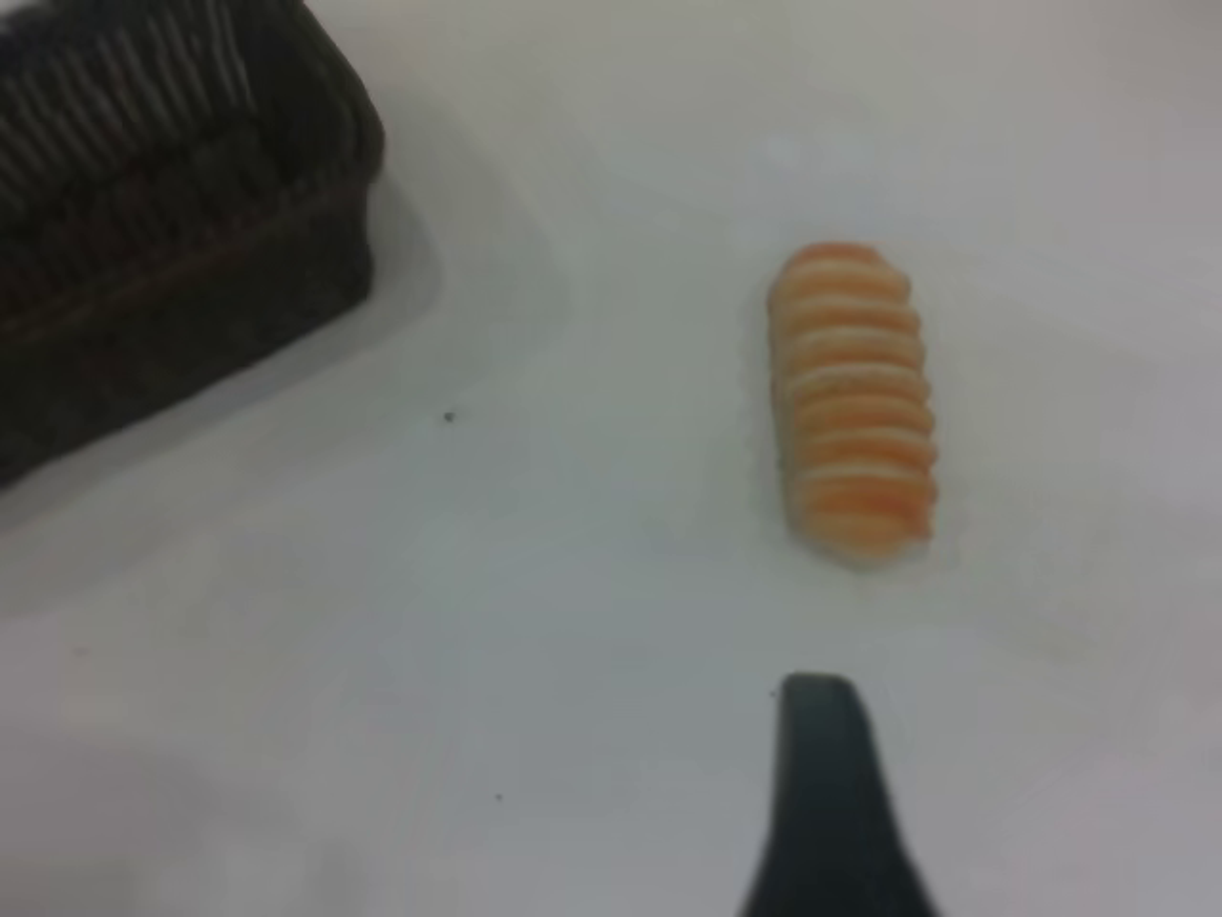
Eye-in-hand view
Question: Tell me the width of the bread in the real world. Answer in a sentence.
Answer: It measures about 62 mm.

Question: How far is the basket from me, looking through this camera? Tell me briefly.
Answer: Somewhere near 588 mm.

